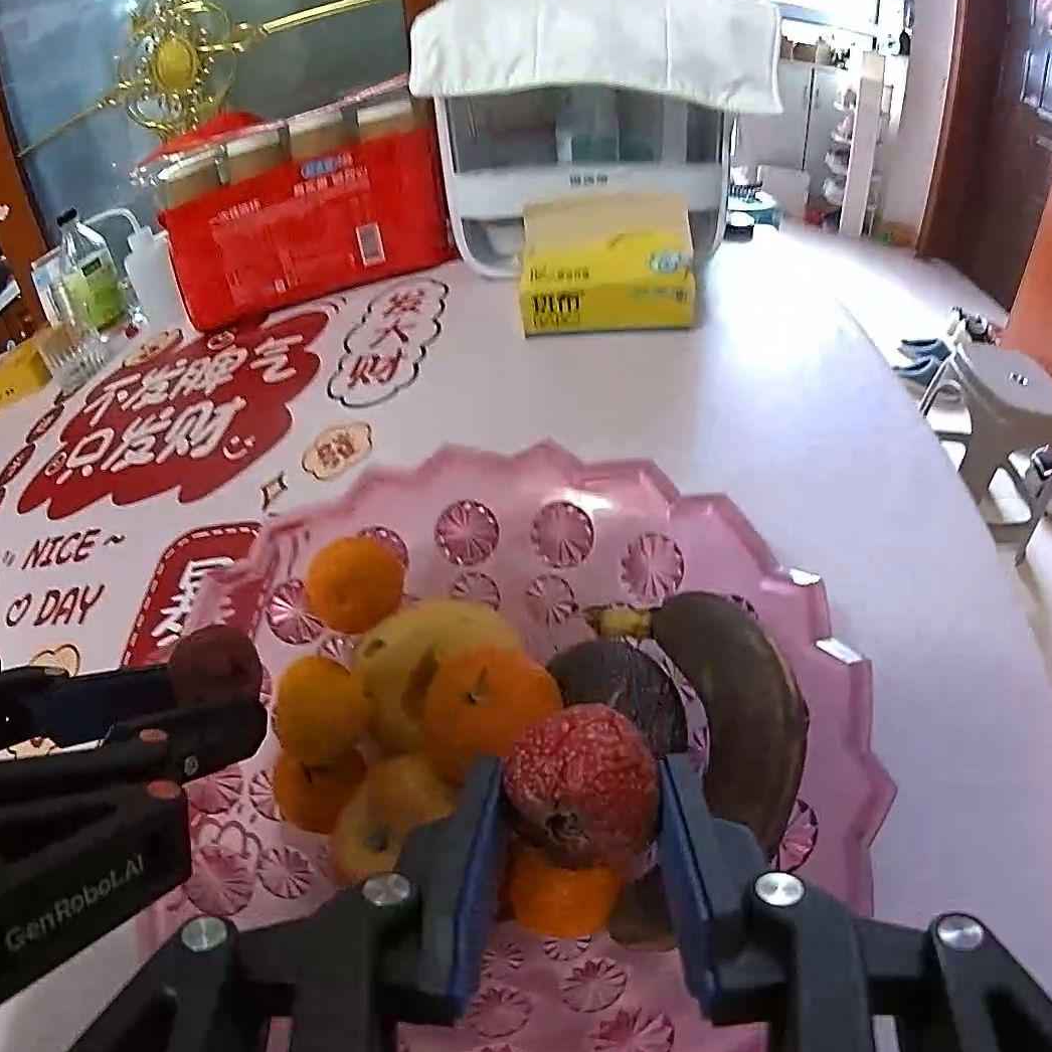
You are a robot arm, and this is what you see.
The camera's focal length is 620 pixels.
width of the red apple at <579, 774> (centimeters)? 2.8 cm
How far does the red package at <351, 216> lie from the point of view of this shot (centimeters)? 47.3 cm
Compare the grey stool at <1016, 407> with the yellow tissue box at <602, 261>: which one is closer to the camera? The yellow tissue box
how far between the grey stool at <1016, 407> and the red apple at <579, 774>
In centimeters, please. 124.5 cm
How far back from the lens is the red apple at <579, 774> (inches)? 4.1 in
